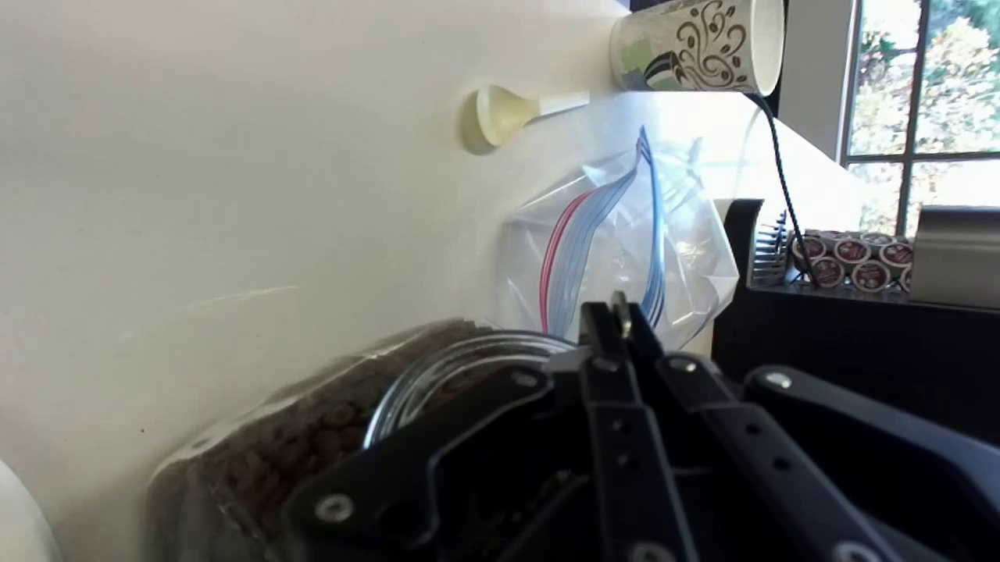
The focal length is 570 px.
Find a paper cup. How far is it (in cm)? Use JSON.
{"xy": [696, 44], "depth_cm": 41.2}
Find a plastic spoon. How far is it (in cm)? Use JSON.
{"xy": [505, 110], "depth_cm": 35.0}
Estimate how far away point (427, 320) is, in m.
0.326
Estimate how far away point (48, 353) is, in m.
0.189
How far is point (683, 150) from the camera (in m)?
0.484
